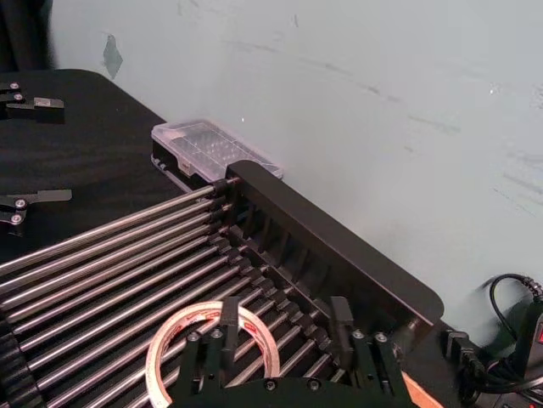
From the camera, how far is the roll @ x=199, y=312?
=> ~26.0 centimetres
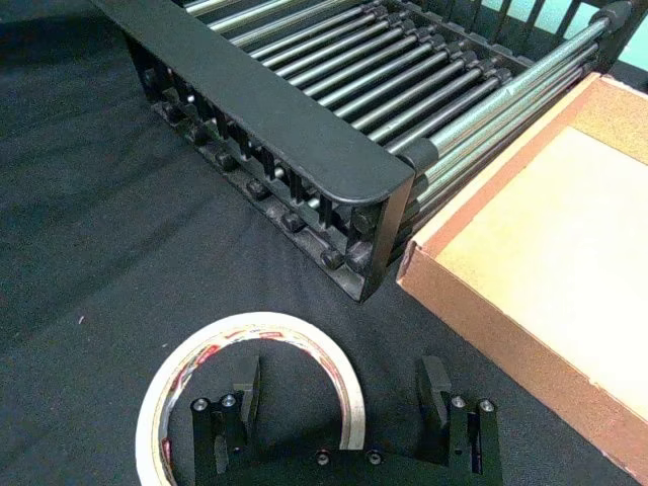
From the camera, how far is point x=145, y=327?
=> ~19.4 centimetres
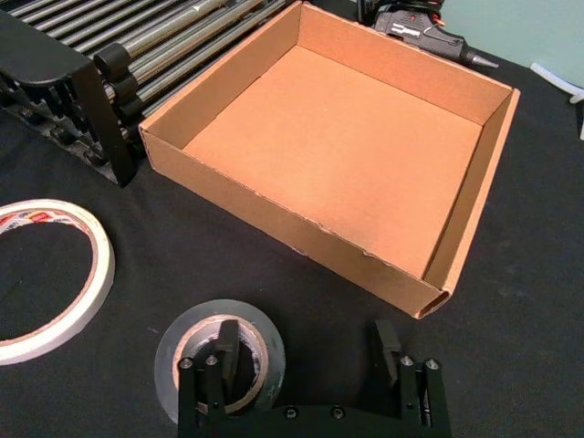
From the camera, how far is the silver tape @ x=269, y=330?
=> ~18.2 centimetres
